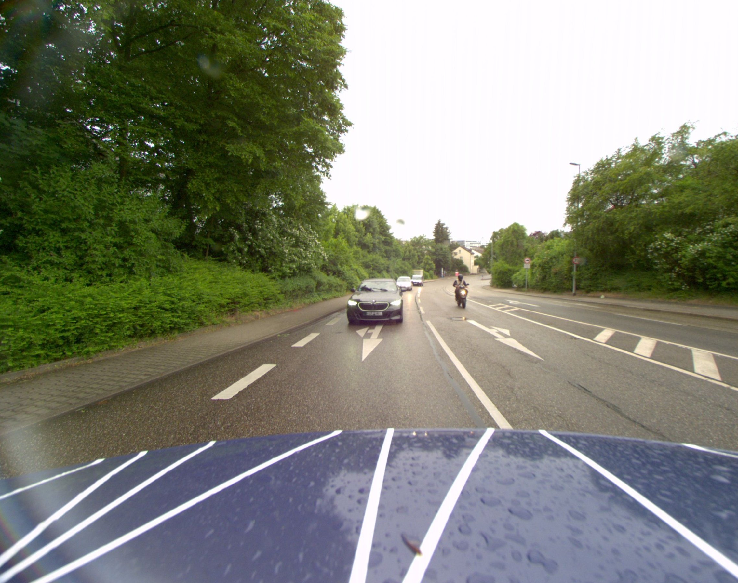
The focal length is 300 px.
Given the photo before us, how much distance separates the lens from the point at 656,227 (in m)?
15.3

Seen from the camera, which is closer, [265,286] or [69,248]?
[69,248]

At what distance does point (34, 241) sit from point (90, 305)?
1.72 meters

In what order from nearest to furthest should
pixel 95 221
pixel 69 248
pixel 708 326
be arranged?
pixel 69 248 → pixel 95 221 → pixel 708 326

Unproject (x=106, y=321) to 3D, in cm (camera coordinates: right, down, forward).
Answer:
(-481, 54, 590)

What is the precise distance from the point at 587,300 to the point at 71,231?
2348cm

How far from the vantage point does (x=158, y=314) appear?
6.95 metres

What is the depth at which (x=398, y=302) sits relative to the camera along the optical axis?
9.97m

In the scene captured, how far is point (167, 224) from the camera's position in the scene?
9274 mm

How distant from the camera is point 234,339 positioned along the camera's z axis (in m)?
7.99

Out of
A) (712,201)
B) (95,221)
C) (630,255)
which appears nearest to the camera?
(95,221)

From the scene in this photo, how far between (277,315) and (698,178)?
22.5m

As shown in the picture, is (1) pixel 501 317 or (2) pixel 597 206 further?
(2) pixel 597 206

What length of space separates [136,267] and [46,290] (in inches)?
54.6

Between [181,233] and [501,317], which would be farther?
[501,317]

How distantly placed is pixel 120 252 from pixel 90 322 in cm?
198

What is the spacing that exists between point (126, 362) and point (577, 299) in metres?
23.3

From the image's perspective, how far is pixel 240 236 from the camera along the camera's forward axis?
13.0m

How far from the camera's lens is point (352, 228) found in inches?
1539

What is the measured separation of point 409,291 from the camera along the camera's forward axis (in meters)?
30.9

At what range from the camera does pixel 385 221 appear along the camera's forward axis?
62.9 metres

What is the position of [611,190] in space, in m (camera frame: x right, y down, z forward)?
(14.83, -6.16, 16.72)

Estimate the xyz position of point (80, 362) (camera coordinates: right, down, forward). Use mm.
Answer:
(-5033, 1225, 5671)
